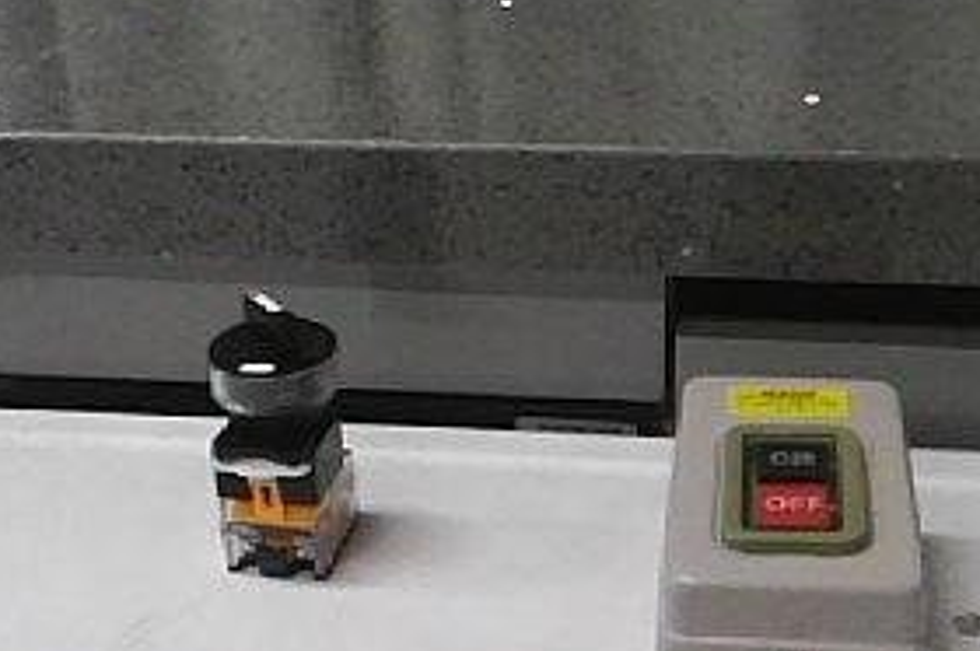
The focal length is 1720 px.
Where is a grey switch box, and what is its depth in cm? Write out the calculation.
Location: (792, 600)
Edges: (663, 570), (922, 570)
Size in pixels = 922 − 663 = 259 px
Real size ≈ 5.6 cm
Distance = focal length × real size / size in pixels = 1720 × 5.6 / 259 = 37.2 cm
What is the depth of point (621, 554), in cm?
47.6
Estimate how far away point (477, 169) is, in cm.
49.6
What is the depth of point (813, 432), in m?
0.424
